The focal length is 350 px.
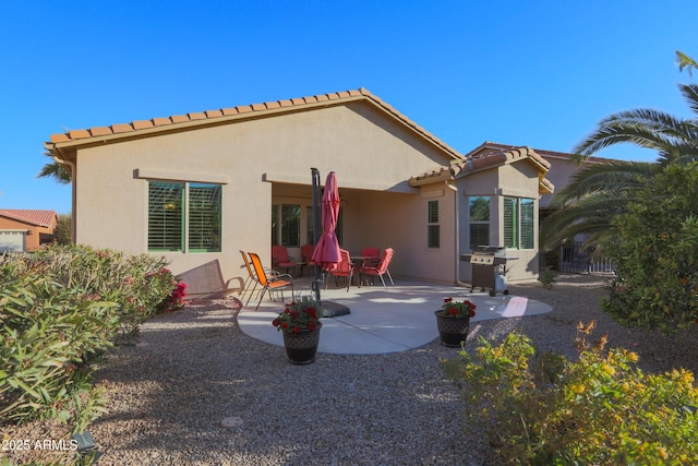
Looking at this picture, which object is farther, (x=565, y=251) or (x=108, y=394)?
(x=565, y=251)

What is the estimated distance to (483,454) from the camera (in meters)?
2.49

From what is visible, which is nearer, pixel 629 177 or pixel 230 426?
pixel 230 426

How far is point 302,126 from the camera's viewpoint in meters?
9.73

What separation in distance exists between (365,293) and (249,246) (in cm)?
324

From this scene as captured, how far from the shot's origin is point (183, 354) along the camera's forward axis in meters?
4.68

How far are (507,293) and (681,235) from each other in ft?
17.7

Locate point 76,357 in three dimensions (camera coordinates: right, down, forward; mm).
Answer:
(-2095, 957, 2709)

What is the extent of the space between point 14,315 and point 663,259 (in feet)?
18.9

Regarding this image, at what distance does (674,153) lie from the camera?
26.0 feet

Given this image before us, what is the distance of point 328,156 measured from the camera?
1009 centimetres

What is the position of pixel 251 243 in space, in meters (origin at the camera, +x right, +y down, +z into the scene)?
(-2.50, 0.28, 9.02)

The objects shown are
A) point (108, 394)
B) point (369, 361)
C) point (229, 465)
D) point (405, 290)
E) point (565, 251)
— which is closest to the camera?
point (229, 465)

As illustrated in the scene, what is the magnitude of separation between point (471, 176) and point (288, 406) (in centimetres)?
917

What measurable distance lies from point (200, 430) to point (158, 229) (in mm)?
6361

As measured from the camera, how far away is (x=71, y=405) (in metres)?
2.99

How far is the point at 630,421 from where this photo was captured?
191 centimetres

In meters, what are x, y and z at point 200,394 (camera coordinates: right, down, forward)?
(-1.47, 1.60, 3.48)

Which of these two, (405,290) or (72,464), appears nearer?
(72,464)

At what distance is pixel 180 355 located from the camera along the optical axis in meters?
4.64

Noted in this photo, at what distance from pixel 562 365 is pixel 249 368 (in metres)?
3.25

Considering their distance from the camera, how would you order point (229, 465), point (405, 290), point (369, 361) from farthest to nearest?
point (405, 290)
point (369, 361)
point (229, 465)

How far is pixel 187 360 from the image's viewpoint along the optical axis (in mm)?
4434
